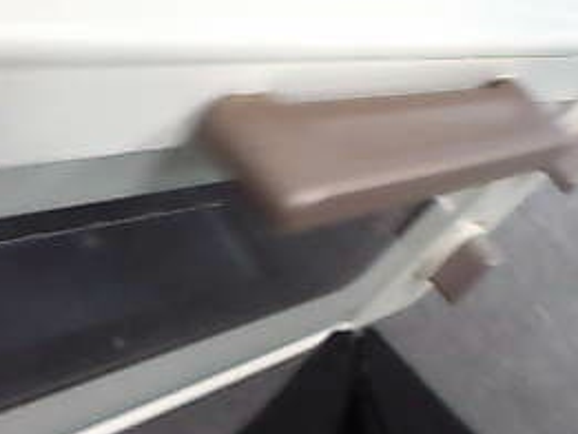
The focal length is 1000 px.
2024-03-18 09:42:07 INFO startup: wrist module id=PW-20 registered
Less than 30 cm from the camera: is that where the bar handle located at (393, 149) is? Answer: yes
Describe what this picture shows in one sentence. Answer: A blurry close-up shows a white appliance with a dark panel, a thick brown handle and smaller brown parts at the side, with black gripper fingers at the bottom edge.
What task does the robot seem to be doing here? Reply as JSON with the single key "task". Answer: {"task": "reaching toward the handle of an appliance door, perhaps to open or close it"}
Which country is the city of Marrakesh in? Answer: Marrakesh is in Morocco.
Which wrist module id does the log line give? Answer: The id is PW-20.
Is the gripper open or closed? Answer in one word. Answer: Closed
